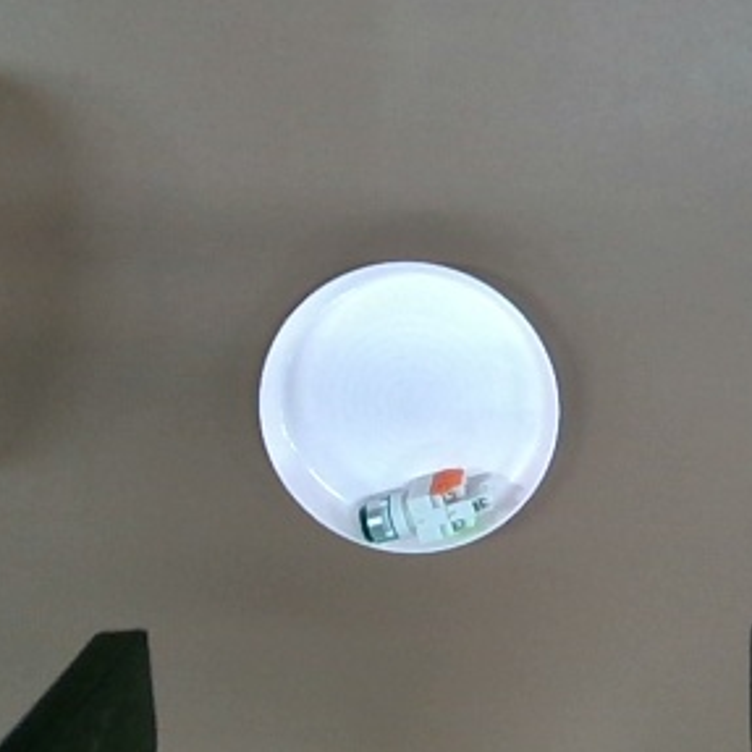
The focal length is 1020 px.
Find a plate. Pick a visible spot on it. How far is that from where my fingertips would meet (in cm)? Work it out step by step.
Where the fingertips would meet: at (453, 645), depth: about 16.4 cm
Plate: at (404, 370), depth: about 63.2 cm
Forward = object depth - fingertip depth = 63.2 - 16.4 = 46.8 cm
Right of the fingertips: about -6.1 cm
Down from the fingertips: about -0.1 cm
Total distance = sqrt(forward^2 + right^2 + down^2) = sqrt(46.8^2 + (-6.1)^2 + (-0.1)^2) = 47.2 cm
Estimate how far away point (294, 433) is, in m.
0.637
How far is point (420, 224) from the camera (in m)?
0.619
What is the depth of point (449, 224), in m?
0.618
